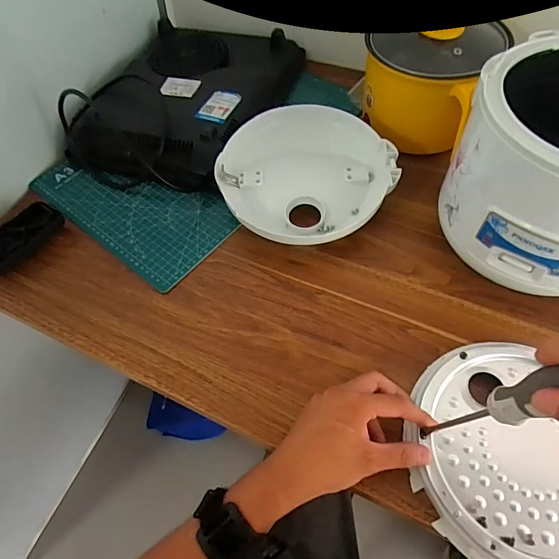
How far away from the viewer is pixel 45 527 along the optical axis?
3.292ft

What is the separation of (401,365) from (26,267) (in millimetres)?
455

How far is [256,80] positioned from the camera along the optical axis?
2.040ft

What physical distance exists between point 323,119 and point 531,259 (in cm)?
29.7

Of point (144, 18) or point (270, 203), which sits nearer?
point (270, 203)

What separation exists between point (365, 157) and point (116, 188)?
345mm

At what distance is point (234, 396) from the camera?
39.8 cm

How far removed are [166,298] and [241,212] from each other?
13.6cm

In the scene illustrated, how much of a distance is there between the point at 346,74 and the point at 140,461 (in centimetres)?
111.5

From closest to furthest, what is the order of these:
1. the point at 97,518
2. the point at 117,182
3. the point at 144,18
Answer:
the point at 117,182 → the point at 144,18 → the point at 97,518

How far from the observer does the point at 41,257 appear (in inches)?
19.64

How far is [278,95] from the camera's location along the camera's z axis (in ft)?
2.090

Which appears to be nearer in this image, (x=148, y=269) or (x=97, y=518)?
(x=148, y=269)

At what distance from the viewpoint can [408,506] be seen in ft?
1.112

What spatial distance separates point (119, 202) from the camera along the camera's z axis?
545 millimetres

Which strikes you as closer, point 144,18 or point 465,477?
point 465,477

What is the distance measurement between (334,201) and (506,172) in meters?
0.195

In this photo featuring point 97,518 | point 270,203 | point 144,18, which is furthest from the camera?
point 97,518

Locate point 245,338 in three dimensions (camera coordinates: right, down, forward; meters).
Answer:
(-0.037, 0.063, 0.429)

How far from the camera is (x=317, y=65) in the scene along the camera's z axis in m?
0.696

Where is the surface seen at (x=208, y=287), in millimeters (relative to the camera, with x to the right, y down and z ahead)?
(-83, 9, 468)

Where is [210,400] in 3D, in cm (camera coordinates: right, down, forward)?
(-6.9, 12.0, 39.8)

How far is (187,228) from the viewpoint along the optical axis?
1.693ft
